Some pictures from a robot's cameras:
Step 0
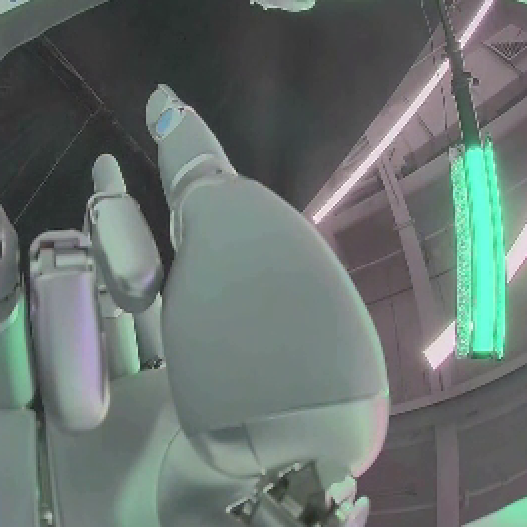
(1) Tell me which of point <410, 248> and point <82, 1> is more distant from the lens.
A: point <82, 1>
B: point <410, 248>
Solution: B
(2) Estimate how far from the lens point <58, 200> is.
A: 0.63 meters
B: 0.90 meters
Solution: A
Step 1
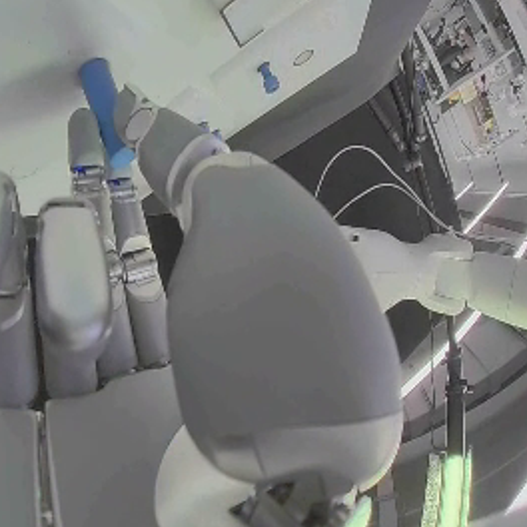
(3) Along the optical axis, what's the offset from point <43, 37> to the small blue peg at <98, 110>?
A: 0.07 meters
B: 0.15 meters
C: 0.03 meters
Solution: C
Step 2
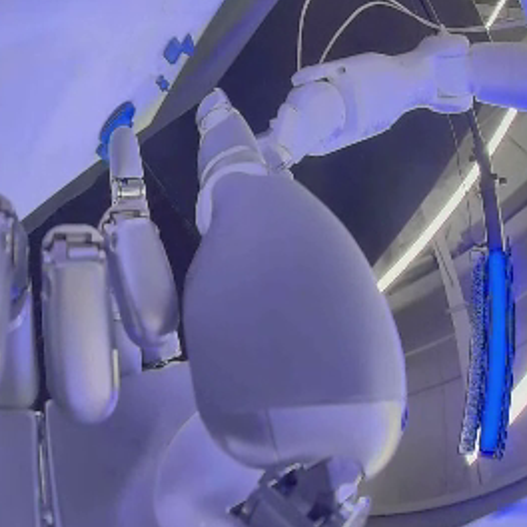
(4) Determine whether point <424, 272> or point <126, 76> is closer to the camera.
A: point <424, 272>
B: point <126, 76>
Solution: B
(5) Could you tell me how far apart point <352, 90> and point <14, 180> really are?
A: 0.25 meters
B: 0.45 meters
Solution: B
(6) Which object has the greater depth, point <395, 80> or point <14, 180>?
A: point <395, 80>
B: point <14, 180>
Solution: A
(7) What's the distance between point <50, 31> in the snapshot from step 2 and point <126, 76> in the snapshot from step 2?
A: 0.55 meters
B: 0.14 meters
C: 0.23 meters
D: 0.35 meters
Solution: B
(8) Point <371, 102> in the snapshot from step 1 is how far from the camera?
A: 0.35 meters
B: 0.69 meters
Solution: B
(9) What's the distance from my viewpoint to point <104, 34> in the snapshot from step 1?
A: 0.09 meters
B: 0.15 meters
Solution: A
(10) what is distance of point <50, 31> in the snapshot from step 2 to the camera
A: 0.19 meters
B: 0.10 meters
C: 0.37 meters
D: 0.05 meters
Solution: B
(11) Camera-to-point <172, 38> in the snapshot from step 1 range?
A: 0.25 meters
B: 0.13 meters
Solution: B
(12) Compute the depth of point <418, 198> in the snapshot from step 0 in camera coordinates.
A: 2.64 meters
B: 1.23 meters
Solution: A
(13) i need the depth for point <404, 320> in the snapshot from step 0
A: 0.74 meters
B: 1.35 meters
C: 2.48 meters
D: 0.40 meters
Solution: C
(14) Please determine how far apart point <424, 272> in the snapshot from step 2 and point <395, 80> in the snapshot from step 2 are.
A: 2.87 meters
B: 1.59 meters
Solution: A
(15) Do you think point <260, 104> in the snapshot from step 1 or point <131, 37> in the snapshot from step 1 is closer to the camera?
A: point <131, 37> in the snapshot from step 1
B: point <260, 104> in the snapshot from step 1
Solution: A
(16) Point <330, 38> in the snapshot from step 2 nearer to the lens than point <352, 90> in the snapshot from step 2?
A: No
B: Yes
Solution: A
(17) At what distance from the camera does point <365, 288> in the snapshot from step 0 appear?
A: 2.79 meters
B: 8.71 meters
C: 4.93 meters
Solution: A
